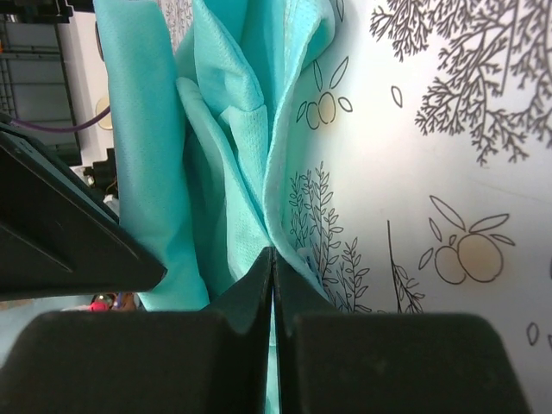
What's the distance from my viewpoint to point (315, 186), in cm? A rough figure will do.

About 12 centimeters from the camera.

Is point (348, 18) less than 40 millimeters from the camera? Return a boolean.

False

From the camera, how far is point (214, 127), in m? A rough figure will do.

Estimated at 0.15 meters.

